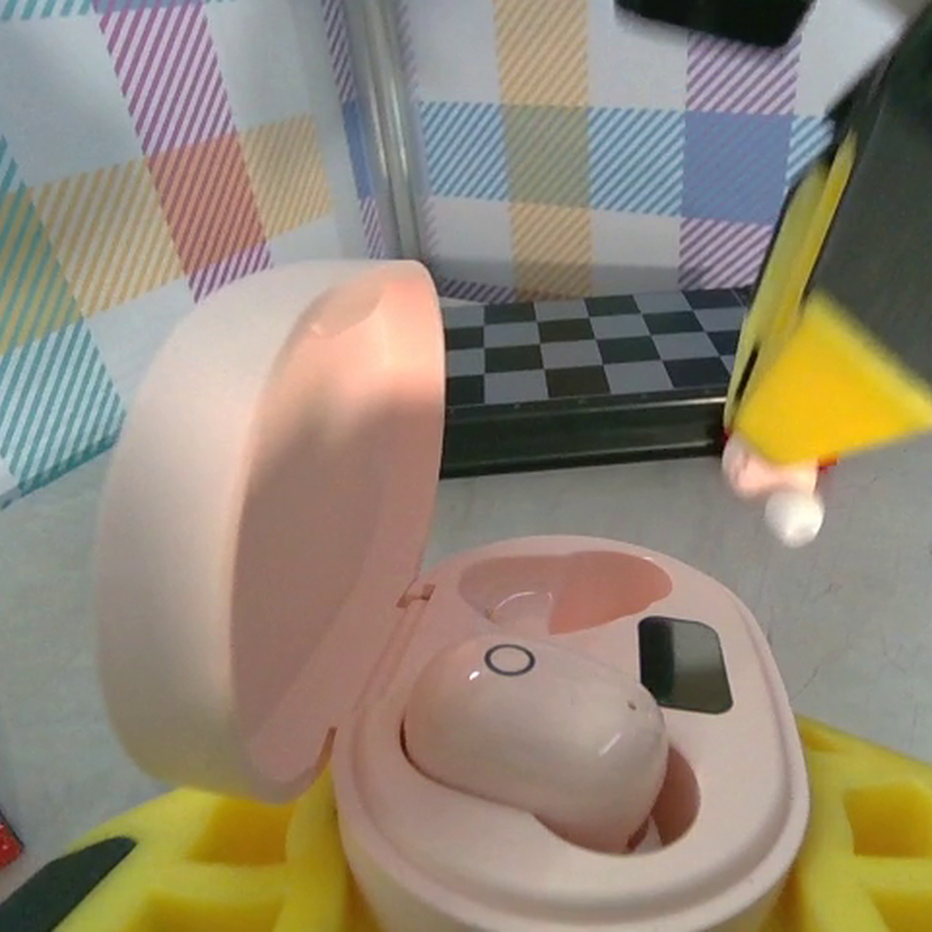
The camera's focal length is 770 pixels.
Quick one: in the image, is the pink charging case at x=214, y=668 right of the earbud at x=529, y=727 or left of it?
left
Is the 0.026 m opening of the gripper wide enough for the earbud?
Yes.
